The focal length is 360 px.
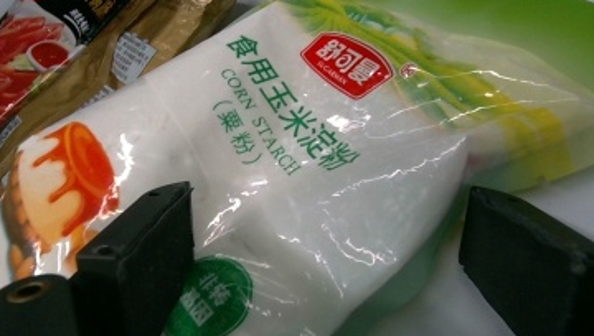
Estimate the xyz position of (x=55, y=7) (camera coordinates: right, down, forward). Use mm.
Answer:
(-184, -123, 271)

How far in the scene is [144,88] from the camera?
0.124 m

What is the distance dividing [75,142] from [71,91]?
0.382 ft

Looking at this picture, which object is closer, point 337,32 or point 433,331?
point 433,331

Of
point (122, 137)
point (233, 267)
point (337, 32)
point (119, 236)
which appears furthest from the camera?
point (337, 32)

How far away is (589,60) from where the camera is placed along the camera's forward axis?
11.2 cm

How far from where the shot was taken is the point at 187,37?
18.4cm

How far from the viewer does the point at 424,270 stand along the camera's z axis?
0.090 m

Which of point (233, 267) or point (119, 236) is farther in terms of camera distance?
point (233, 267)

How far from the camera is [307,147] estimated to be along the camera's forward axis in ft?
0.371

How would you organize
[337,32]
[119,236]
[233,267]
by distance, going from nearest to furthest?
[119,236] → [233,267] → [337,32]

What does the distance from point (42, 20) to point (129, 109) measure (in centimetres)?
21.8

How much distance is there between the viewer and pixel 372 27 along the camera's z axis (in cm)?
13.5

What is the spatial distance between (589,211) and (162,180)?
0.111 meters

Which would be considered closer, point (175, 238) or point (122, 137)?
point (175, 238)

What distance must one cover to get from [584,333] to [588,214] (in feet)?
0.145

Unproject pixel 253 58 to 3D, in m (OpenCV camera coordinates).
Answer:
(-0.016, -0.040, 0.130)

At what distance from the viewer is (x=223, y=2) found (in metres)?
0.189

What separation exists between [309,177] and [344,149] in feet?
0.050

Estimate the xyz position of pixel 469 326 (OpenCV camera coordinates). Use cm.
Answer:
(4.3, 3.9, 8.8)

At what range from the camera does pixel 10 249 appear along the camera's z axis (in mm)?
96

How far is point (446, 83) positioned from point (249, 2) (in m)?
0.148

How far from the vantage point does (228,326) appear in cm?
9.2
